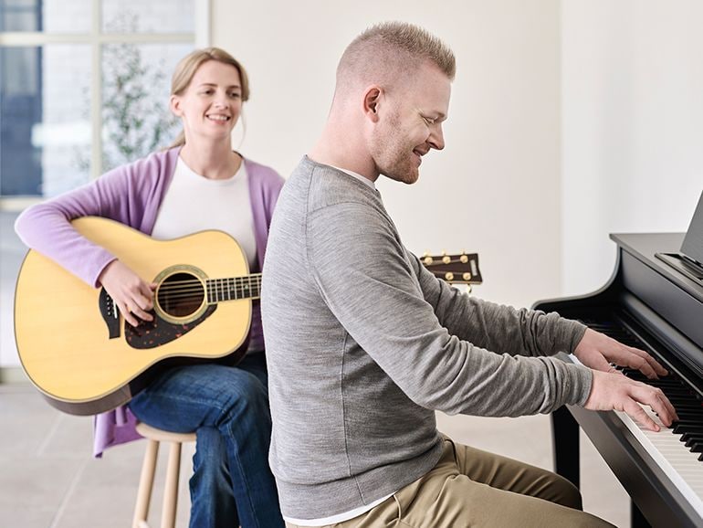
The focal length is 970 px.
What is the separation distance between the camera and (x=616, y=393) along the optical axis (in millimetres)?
1461

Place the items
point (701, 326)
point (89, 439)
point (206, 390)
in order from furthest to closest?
point (89, 439)
point (206, 390)
point (701, 326)

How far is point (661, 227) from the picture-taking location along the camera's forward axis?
3.03 metres

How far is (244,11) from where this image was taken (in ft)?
13.2

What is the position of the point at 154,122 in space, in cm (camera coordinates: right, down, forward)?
(-86, -62, 426)

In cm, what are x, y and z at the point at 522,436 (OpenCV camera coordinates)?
(63, 64, 359)

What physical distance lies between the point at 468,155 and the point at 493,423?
3.69 feet

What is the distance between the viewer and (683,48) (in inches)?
110

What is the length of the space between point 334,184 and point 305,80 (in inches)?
104

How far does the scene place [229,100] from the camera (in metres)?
2.60

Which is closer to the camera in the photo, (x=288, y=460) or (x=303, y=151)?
(x=288, y=460)

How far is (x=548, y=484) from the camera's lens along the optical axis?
178cm

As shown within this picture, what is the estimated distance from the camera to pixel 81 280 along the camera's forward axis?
238cm

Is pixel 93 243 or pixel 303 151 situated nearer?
pixel 93 243

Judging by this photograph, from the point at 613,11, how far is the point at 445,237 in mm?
1185

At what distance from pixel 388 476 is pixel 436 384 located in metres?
0.21

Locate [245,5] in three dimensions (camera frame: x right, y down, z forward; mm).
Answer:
(-442, -1075, 4031)

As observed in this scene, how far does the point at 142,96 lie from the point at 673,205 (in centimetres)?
236

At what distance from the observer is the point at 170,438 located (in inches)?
88.1

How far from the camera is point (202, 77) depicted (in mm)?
2600

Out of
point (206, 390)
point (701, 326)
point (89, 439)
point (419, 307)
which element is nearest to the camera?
point (419, 307)

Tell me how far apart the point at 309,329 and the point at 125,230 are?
1101 mm

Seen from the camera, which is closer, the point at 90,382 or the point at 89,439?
the point at 90,382
